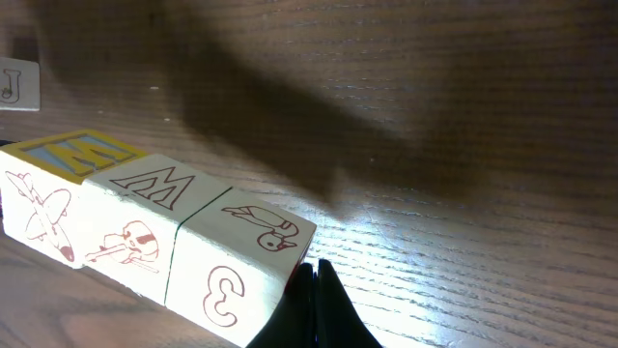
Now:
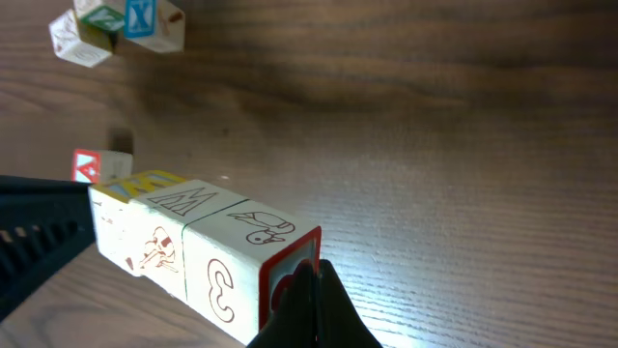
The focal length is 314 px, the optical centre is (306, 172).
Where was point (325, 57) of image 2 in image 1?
out of view
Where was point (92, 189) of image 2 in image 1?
moved
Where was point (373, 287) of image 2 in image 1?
[360, 245]
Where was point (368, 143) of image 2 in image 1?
[359, 18]
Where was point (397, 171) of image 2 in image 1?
[405, 62]
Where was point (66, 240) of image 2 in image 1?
moved
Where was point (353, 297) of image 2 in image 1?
[331, 258]
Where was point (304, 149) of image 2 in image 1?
[261, 36]
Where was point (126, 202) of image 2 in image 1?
moved
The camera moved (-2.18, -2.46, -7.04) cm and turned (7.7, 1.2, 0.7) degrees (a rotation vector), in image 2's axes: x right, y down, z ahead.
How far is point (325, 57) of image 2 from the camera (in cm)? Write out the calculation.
Match in image 1: out of view, so can't triangulate
Depth by eye: about 20.8 cm
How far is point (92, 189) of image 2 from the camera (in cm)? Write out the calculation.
Match in image 1: it moved, so can't triangulate
Depth by eye: about 12.2 cm
